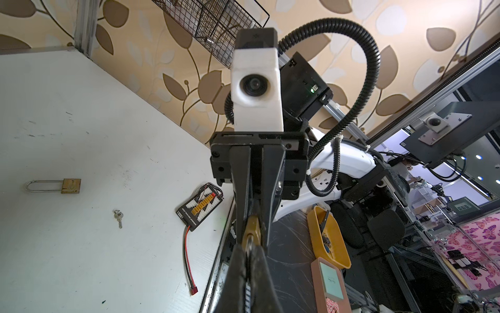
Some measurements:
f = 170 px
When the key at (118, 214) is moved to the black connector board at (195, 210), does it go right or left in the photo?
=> Right.
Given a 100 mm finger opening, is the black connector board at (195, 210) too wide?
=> No.
